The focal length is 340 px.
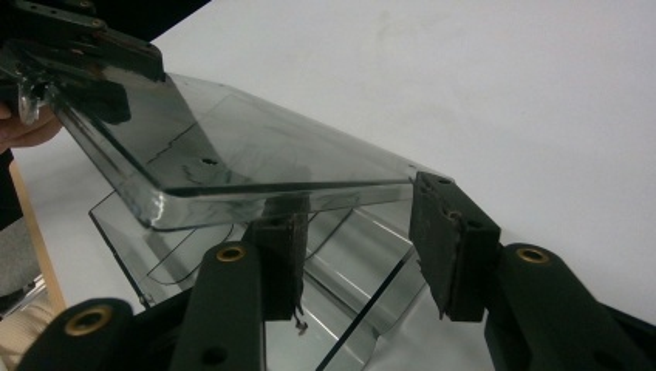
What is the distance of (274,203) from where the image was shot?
83 millimetres

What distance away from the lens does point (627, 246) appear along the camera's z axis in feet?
0.50

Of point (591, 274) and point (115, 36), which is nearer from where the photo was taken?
point (591, 274)

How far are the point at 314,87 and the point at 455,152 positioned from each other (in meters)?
0.15

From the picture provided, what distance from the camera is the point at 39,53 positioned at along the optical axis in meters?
0.19

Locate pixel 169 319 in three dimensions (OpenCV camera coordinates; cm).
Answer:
(-3.1, 2.6, 6.5)

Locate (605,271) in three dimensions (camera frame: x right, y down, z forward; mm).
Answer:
(125, 39, 150)

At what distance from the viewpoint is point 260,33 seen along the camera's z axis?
412mm

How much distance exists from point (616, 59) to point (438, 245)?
238 mm

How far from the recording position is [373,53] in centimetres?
31.3

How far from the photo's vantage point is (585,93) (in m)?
0.21

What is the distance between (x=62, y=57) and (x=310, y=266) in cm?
19.0

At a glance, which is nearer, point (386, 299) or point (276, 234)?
point (276, 234)

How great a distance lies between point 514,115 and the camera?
219 mm

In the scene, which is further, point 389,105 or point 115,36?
point 389,105

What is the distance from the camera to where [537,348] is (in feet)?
0.17

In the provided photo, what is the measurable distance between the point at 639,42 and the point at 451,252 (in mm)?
263
